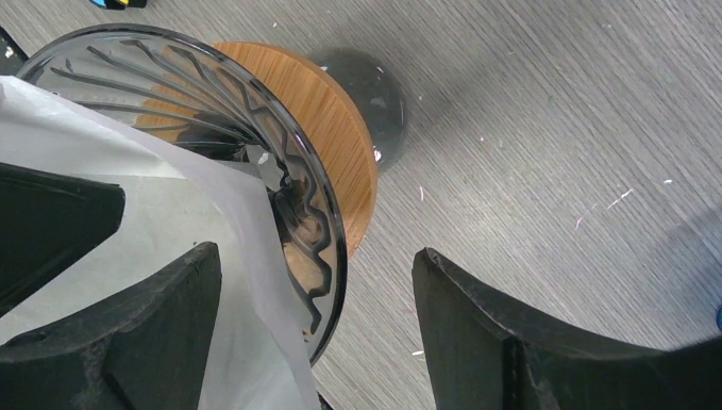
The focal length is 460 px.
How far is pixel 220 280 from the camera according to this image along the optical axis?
140mm

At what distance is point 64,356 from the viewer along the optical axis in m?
0.058

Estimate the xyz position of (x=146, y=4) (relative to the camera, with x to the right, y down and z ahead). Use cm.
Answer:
(-15.0, -13.9, 30.5)

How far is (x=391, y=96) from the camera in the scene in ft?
0.944

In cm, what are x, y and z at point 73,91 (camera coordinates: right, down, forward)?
(-7.9, -3.1, 11.9)

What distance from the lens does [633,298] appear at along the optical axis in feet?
0.977

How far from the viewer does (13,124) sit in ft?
0.289

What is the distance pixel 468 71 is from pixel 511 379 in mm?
229

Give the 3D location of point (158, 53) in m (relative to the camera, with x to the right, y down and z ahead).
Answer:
(-0.049, -0.037, 0.107)

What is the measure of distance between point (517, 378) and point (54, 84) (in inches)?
5.02

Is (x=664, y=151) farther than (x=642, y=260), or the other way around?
(x=642, y=260)

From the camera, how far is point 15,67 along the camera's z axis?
0.347 m

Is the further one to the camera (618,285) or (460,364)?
(618,285)

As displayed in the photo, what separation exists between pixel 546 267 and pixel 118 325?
0.910 feet

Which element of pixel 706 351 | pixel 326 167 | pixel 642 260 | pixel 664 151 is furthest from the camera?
pixel 642 260

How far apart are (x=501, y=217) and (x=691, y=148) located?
106 millimetres

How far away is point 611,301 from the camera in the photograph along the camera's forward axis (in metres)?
0.302

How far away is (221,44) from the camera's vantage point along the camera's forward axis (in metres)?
0.157

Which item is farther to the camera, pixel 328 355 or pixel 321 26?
pixel 328 355

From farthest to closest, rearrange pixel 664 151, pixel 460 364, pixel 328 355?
pixel 328 355, pixel 664 151, pixel 460 364

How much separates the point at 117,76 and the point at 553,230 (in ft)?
0.854

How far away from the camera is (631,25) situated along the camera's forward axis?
0.250m

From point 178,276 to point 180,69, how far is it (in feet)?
0.168
